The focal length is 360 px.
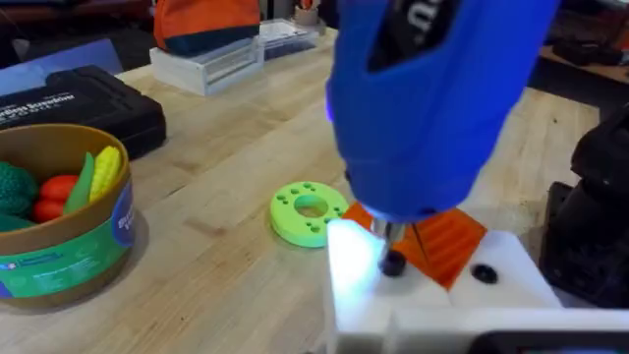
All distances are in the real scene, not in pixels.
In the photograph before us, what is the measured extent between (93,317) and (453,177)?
303mm

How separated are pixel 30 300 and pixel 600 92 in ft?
6.217

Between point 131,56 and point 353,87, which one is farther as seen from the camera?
point 131,56

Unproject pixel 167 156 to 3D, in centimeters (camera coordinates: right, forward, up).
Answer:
(-18.6, 46.2, 3.1)

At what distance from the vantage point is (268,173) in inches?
18.09

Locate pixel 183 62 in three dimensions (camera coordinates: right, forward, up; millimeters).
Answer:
(-209, 582, 192)

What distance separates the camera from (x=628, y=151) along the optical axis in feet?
1.013

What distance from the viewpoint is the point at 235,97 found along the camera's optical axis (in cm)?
61.3

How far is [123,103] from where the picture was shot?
0.432 meters

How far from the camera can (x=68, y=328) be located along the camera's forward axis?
0.910 feet

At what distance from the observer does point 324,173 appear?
1.552 feet

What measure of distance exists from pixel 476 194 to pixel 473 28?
0.435 m

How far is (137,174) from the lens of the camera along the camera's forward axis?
429 mm

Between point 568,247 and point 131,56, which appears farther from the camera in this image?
point 131,56

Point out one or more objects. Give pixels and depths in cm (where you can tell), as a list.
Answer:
- black case (68, 103): 42.0 cm
- bucket (59, 231): 24.0 cm
- small black screw (394, 265)
- white tray (212, 59): 60.2 cm

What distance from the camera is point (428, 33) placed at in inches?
3.38

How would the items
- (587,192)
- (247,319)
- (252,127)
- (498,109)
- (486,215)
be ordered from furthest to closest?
(252,127), (486,215), (587,192), (247,319), (498,109)

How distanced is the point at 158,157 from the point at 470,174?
42.7 centimetres
